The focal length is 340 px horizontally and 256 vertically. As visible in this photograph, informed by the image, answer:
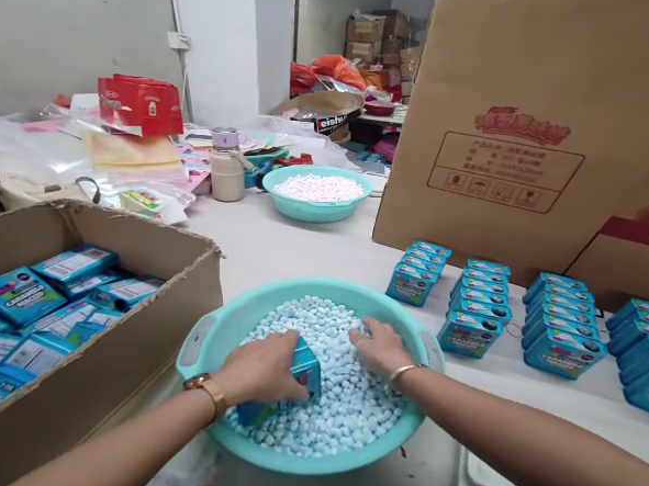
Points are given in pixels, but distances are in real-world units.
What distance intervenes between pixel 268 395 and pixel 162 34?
1886 millimetres

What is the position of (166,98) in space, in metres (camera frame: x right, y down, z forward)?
(-0.458, -0.557, 0.954)

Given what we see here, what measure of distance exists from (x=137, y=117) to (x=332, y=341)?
0.95 metres

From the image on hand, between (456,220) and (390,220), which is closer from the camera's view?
(456,220)

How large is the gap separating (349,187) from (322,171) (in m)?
0.14

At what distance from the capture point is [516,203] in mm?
634

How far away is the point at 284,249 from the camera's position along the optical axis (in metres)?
1.13

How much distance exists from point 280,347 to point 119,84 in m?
1.05

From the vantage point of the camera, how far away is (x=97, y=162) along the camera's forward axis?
37.00 inches

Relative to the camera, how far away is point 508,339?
25.11 inches

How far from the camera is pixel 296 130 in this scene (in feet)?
5.31

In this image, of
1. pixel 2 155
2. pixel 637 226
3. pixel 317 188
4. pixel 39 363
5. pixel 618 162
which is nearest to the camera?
pixel 39 363

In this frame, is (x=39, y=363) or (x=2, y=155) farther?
(x=2, y=155)

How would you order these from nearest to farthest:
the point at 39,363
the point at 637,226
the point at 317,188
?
the point at 39,363
the point at 637,226
the point at 317,188

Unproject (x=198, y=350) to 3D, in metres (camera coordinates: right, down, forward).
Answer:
(-0.153, 0.172, 0.464)

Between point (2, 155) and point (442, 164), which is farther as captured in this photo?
point (2, 155)

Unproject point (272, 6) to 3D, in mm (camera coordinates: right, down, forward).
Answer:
(-233, -1397, 1361)

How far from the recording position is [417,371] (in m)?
0.39

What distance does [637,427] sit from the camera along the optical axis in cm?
50.9

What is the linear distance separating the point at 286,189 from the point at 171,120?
465 millimetres

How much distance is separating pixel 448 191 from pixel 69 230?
723 millimetres

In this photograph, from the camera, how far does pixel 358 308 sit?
23.26 inches

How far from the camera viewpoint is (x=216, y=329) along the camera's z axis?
49.8 cm
